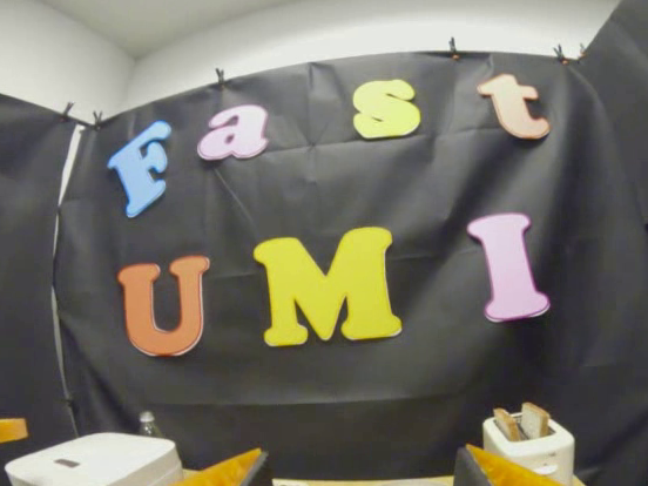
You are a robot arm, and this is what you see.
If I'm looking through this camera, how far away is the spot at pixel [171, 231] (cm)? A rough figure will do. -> I'd say 105 cm.
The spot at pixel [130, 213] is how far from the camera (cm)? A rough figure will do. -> Looks like 109 cm.
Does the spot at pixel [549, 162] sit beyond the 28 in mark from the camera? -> Yes
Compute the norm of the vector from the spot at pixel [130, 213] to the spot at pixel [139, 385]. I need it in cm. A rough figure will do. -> They're about 60 cm apart.
